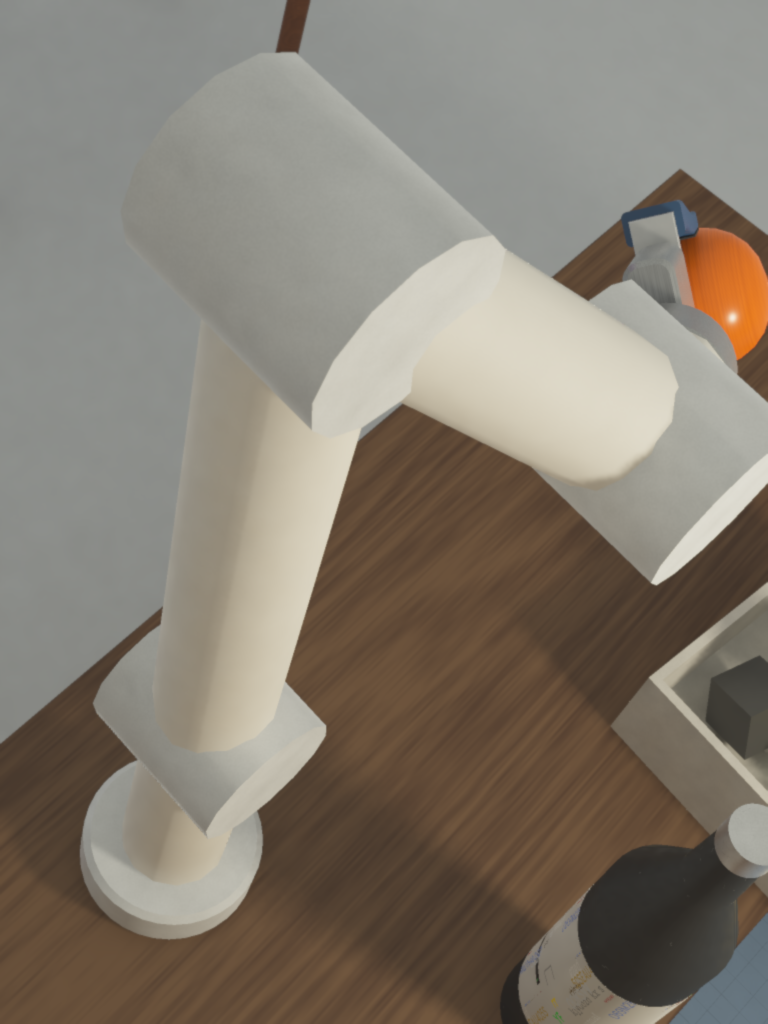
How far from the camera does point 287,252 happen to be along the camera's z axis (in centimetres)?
47.3

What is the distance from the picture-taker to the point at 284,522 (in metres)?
0.603

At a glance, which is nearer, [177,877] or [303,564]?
[303,564]

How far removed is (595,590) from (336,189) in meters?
0.738

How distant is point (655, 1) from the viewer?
8.457 feet

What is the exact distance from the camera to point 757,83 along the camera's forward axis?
2527 millimetres

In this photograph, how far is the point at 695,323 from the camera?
2.350 feet

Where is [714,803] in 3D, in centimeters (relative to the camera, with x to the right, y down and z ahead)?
(21.5, 19.0, 107.2)

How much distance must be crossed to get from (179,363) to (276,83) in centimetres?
153.4

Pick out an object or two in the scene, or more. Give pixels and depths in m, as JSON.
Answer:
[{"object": "bottle", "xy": [643, 932], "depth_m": 0.824}]

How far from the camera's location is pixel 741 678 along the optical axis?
43.62 inches

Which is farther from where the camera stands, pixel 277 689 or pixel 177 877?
pixel 177 877

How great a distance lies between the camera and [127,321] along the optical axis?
2025mm

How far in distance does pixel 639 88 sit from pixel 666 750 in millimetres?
1599

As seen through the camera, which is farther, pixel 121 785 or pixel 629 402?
pixel 121 785

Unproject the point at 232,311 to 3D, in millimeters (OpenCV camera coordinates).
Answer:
(-45, -59, 489)

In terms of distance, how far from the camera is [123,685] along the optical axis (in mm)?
816

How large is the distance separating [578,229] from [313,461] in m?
1.773
